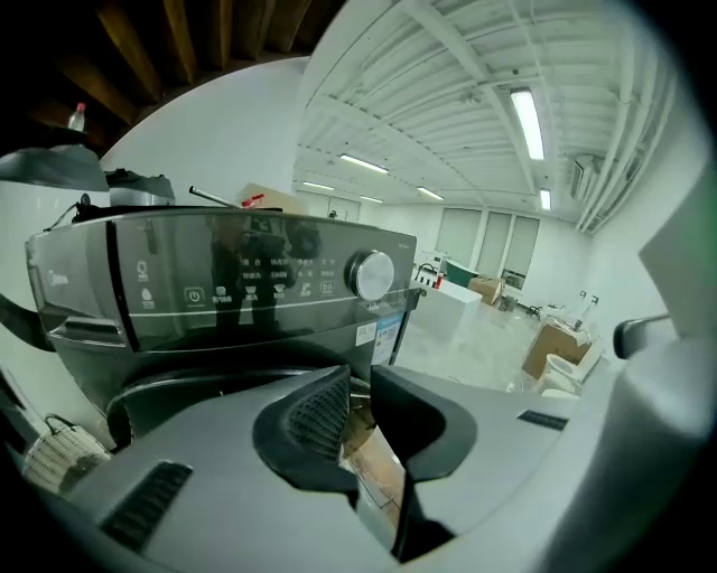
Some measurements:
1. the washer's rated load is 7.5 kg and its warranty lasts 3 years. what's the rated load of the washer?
the washer's rated load is 7.5 kg.
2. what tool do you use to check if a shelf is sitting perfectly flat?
a spirit level
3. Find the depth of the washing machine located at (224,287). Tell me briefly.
Around 0.14 m.
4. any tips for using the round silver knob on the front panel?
grip it gently around its rim and twist it slowly rather than pulling on it.
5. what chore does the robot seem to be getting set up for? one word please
laundry
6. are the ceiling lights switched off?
no, the long ceiling lights are on.
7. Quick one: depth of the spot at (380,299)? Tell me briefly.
The spot at (380,299) sits about 0.27 m away.
